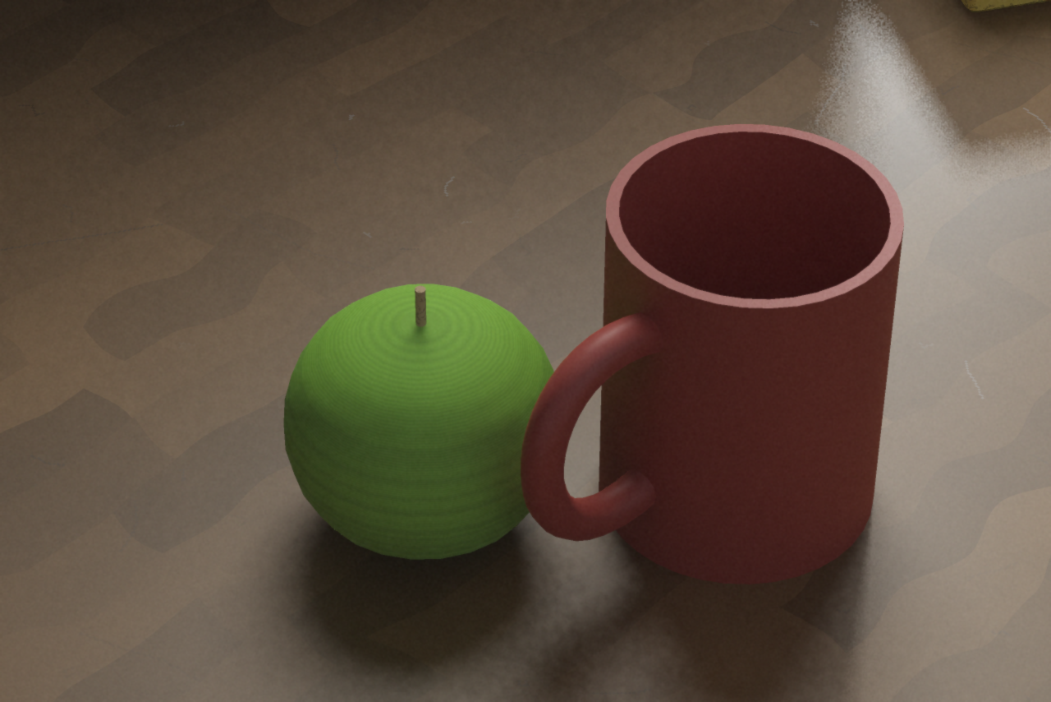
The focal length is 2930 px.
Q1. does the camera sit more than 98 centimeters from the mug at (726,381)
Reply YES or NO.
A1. NO.

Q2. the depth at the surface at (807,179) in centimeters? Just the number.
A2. 69.4

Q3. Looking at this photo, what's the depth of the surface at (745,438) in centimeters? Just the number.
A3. 66.6

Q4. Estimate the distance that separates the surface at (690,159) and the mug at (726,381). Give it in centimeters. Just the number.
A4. 6.3

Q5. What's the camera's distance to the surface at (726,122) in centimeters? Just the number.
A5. 83.7

